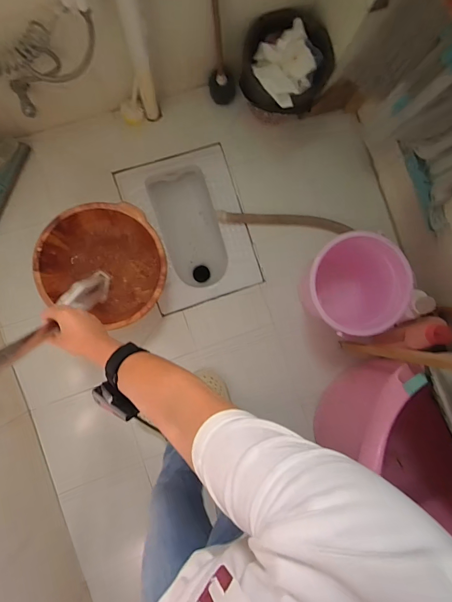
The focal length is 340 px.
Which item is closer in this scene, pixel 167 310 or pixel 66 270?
pixel 66 270

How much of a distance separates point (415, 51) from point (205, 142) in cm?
75.5

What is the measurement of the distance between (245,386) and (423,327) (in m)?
0.677

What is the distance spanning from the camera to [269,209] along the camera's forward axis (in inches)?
60.58

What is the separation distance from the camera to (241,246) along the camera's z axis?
1.321 meters

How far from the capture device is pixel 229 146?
1.395m

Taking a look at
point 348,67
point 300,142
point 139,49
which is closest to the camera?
point 139,49

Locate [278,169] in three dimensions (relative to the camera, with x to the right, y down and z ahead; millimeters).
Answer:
(218, -551, 1436)

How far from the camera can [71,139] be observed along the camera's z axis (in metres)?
1.268

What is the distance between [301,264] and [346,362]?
0.400m

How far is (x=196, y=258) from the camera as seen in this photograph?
57.88 inches

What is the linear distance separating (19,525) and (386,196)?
165.3 centimetres

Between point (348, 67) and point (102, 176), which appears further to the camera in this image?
point (102, 176)

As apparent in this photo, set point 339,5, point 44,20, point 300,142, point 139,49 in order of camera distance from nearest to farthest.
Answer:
point 44,20 < point 139,49 < point 339,5 < point 300,142

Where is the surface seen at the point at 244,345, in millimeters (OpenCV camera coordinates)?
(76, 178, 1381)

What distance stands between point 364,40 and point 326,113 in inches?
10.74

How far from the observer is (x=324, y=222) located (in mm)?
1285

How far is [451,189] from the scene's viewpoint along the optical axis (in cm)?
103.5

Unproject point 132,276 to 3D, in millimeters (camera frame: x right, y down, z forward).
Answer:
(-332, -86, 1221)

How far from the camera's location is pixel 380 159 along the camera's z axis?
4.173ft

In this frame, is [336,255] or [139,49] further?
[336,255]

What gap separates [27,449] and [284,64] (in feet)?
4.992

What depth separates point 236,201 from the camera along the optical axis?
1334 mm
